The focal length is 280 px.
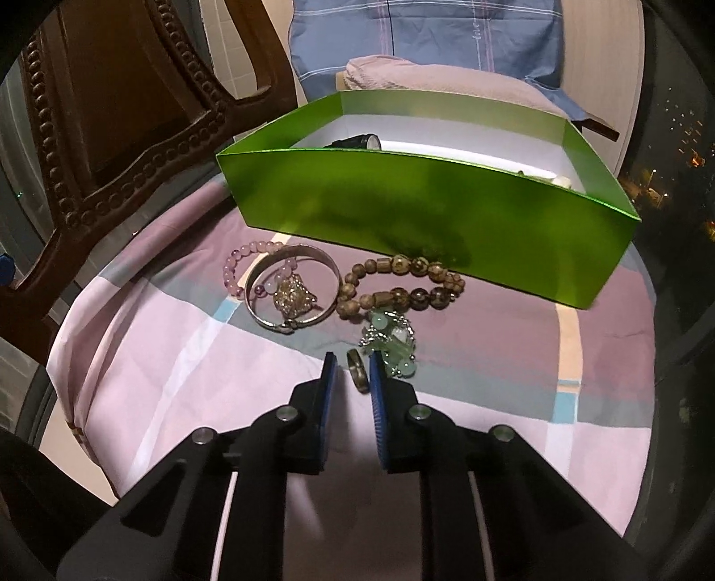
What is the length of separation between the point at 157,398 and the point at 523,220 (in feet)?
0.75

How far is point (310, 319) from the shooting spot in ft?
0.50

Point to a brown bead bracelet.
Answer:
(403,286)

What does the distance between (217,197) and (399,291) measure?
0.19m

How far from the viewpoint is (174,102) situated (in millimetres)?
168

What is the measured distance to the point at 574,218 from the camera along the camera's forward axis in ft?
0.31

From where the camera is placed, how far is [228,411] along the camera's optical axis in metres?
0.12

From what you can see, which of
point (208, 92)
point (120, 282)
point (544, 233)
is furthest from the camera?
point (208, 92)

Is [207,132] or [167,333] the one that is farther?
[207,132]

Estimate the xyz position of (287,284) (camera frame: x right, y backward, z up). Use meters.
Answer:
(-0.040, -0.165, 0.004)

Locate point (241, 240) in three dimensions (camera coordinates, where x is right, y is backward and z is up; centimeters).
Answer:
(-9.3, -21.4, 4.2)

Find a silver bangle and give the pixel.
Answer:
[292,290]

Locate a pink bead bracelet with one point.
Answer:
[237,264]

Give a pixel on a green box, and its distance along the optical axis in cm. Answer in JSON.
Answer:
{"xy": [428, 209], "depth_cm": 13.7}

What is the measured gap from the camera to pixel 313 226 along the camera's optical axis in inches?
7.45

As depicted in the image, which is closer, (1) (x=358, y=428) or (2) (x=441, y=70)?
(1) (x=358, y=428)

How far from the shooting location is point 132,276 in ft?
0.55

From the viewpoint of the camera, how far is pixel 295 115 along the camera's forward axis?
0.23m

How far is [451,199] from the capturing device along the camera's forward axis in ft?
0.41

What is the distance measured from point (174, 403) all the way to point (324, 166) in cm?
16.3

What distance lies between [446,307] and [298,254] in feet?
0.34

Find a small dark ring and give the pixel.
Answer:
[358,375]
